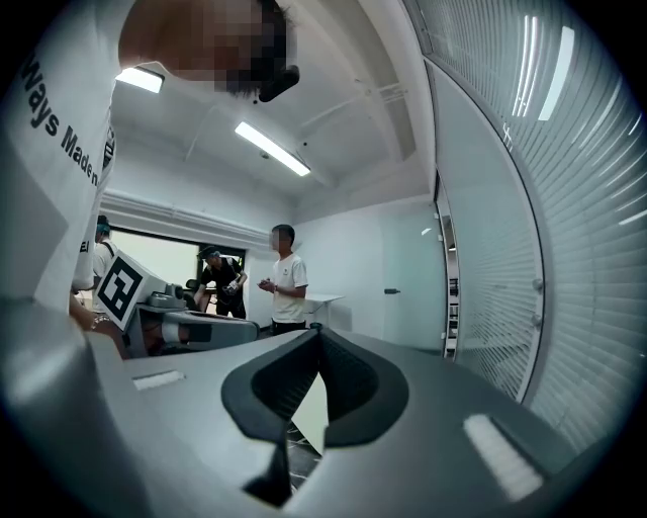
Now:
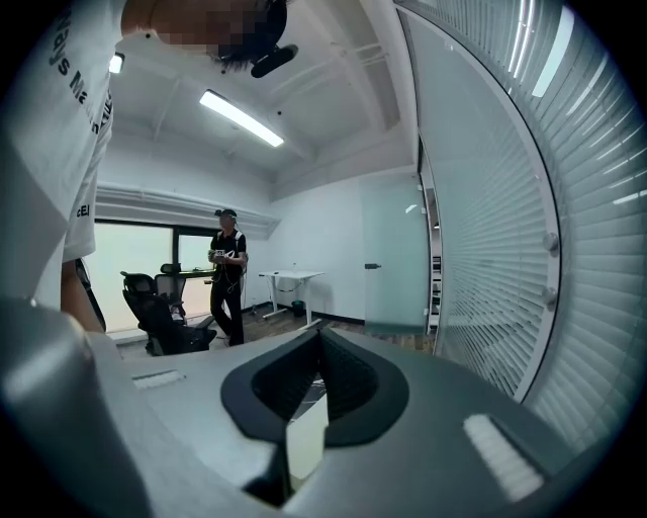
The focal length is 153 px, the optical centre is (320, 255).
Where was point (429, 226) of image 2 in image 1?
[445, 252]
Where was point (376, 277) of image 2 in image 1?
[395, 302]
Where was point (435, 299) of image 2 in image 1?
[452, 323]
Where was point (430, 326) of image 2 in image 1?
[447, 349]
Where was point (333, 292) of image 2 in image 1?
[352, 315]
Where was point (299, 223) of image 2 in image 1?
[320, 247]
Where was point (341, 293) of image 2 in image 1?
[360, 317]
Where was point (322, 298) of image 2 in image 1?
[341, 321]
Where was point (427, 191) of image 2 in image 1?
[443, 219]
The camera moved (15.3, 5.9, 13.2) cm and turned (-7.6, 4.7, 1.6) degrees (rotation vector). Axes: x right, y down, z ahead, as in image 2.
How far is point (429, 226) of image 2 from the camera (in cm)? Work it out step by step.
In image 1: (445, 252)
Lens distortion: too large to triangulate
Depth ≈ 182.1 cm
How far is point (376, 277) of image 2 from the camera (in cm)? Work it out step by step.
In image 1: (395, 302)
Lens distortion: small
Without the rotation = (395, 302) rotated by (7.6, -4.7, -1.6) degrees = (379, 278)
Parallax in x = 379 - 376 = 3 px, too small to triangulate
Depth ≈ 220.8 cm
